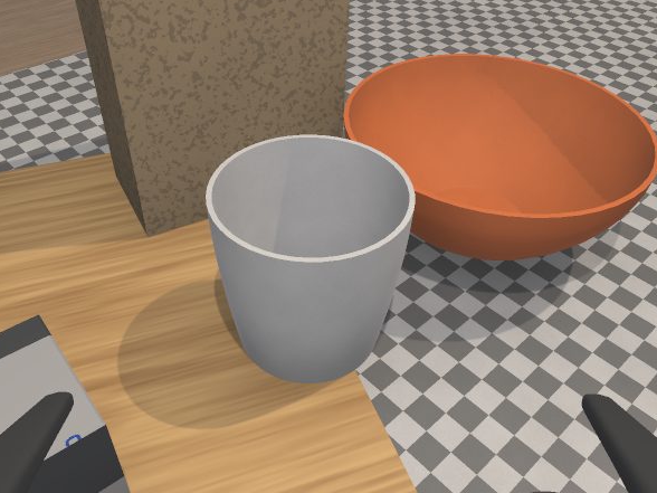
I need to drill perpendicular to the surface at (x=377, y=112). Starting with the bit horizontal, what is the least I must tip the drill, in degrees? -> roughly 25 deg
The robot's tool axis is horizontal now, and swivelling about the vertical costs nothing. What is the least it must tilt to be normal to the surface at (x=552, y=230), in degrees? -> roughly 10 deg
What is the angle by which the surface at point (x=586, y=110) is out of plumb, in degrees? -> roughly 17 deg
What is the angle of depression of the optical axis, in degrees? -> roughly 42 deg
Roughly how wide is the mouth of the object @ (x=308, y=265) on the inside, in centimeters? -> roughly 7.2 cm
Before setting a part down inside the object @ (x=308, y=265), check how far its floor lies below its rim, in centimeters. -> roughly 7.3 cm
